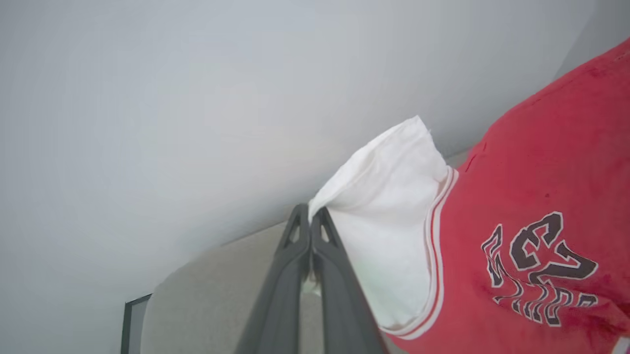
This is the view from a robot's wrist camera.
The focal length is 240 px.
### Point to the pale wall. (Use "null" if it's out of view.)
(197, 99)

